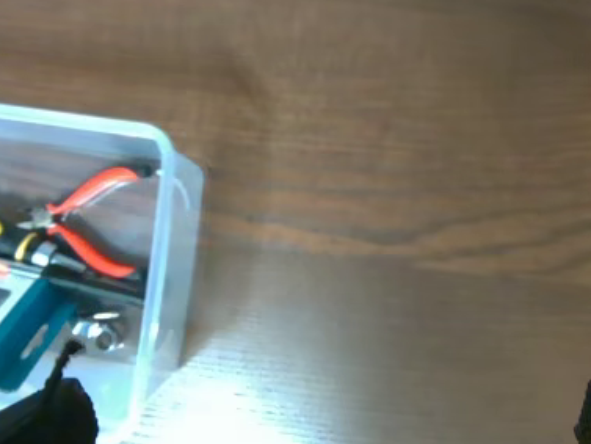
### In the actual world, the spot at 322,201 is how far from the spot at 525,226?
5.9 in.

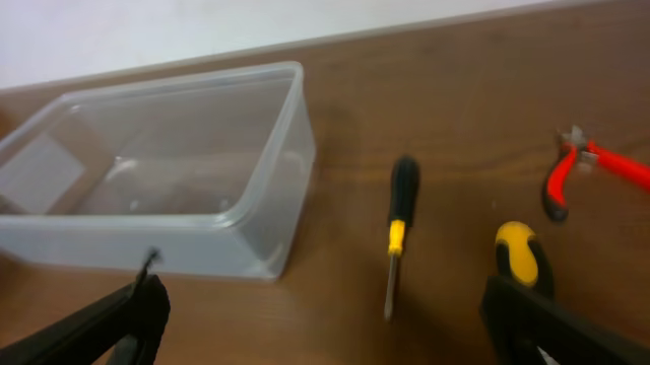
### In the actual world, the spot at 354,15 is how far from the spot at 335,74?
5.2 in.

